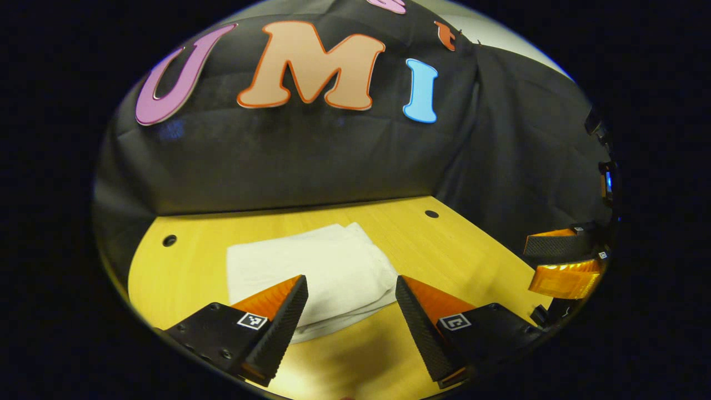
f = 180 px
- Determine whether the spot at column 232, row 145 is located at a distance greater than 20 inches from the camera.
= No
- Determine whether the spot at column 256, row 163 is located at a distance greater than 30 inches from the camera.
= No
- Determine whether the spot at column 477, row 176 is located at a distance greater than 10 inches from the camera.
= Yes
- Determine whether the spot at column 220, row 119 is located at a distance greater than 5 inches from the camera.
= Yes
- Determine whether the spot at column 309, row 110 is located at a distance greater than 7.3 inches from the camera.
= Yes
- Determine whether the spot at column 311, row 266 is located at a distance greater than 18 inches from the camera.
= No
